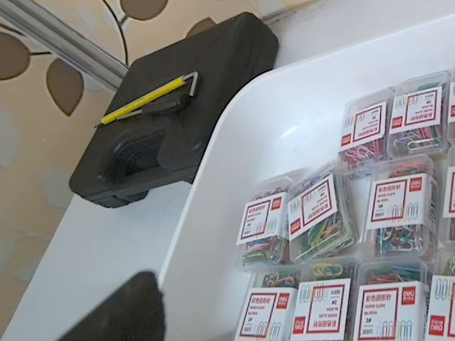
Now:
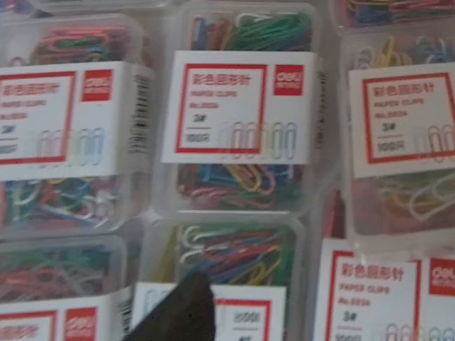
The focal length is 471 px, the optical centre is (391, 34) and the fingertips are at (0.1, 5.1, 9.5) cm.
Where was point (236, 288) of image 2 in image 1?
out of view
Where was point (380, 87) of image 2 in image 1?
out of view
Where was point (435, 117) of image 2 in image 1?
out of view
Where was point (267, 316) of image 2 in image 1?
out of view
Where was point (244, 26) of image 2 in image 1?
out of view
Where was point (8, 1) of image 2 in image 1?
[378, 155]
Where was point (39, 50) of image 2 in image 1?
[391, 175]
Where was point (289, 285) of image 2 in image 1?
out of view
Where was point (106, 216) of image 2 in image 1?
[418, 248]
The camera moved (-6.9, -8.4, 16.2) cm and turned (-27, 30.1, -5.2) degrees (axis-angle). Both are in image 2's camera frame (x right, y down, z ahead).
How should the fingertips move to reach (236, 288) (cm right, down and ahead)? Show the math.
Match in image 1: out of view, so can't triangulate
Estimated depth ≈ 15.1 cm
Right of the camera ≈ -5.0 cm
Down from the camera ≈ 7.6 cm
Offset = (right, down, depth) - fingertips = (-5.0, 7.6, 15.1) - (0.1, 5.1, 9.5) = (-5.1, 2.5, 5.6) cm
Between the fingers? no
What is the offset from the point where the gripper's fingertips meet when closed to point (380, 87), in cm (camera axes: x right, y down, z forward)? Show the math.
Match in image 1: out of view, so can't triangulate
Estimated depth ≈ 16.2 cm
Right of the camera = (x - centre x) · depth / focal length = (380 - 391) · 16.2 / 471 = -0.4 cm
Down from the camera = (y - centre y) · depth / focal length = (87 - 34) · 16.2 / 471 = 1.8 cm
Offset = (right, down, depth) - fingertips = (-0.4, 1.8, 16.2) - (0.1, 5.1, 9.5) = (-0.5, -3.3, 6.7) cm
Between the fingers? no
